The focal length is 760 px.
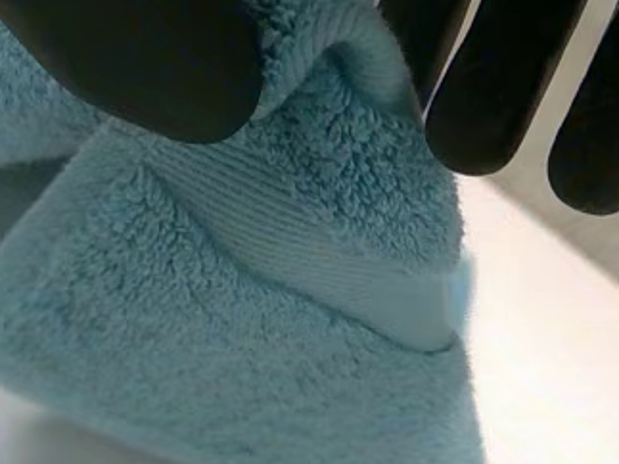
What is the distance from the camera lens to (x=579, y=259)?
1.969ft

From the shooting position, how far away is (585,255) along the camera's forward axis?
0.643 metres

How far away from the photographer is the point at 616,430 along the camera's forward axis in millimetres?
451

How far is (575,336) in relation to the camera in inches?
20.21

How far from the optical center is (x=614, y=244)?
0.638 metres

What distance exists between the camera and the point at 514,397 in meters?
0.423

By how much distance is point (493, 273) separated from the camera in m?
0.517
